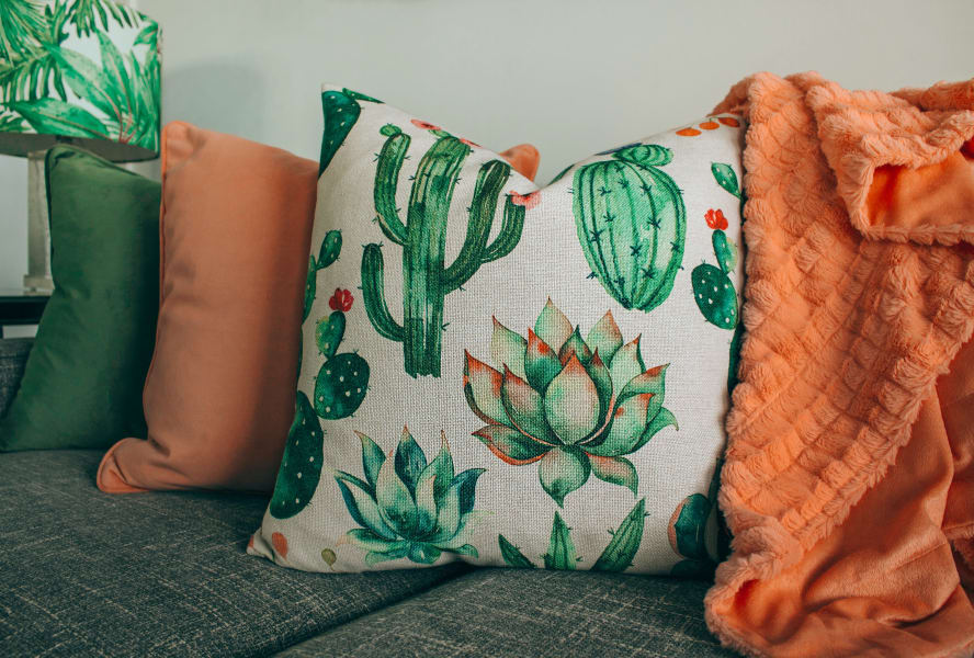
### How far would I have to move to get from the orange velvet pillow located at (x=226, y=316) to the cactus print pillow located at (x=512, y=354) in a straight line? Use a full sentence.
The distance separating the orange velvet pillow located at (x=226, y=316) and the cactus print pillow located at (x=512, y=354) is roughly 35.4 centimetres.

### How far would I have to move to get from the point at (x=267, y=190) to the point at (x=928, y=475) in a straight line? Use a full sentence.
The distance separating the point at (x=267, y=190) and the point at (x=928, y=475) is roughly 70.2 centimetres.

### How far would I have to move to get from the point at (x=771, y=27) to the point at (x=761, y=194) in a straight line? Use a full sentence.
The distance separating the point at (x=771, y=27) and the point at (x=761, y=194) is roughly 43.6 centimetres.

